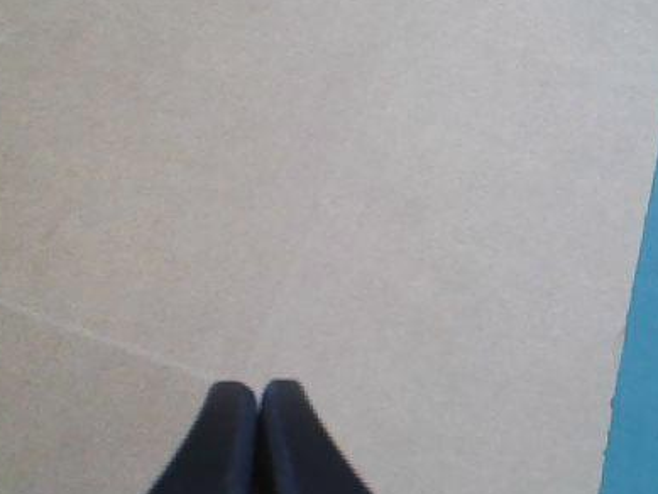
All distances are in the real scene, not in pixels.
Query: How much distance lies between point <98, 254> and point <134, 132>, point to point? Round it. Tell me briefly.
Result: roughly 5 cm
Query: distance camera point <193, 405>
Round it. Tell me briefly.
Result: 24 cm or so.
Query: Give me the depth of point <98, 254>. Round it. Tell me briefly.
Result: 27 cm or so.
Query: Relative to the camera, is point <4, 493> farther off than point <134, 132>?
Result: no
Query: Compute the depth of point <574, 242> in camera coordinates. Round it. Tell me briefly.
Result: Looks like 28 cm.
